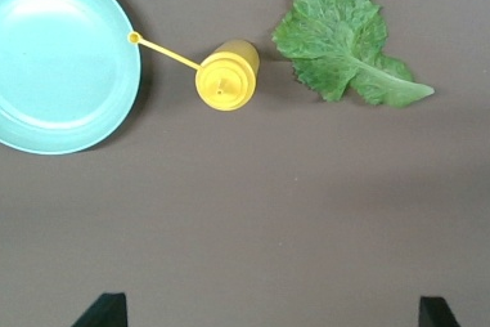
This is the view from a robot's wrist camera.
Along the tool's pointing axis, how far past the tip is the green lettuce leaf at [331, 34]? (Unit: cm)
Something like 36.6 cm.
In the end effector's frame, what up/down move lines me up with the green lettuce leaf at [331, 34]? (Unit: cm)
Go 11.4 cm up.
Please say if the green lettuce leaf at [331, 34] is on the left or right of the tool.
The green lettuce leaf at [331, 34]? right.
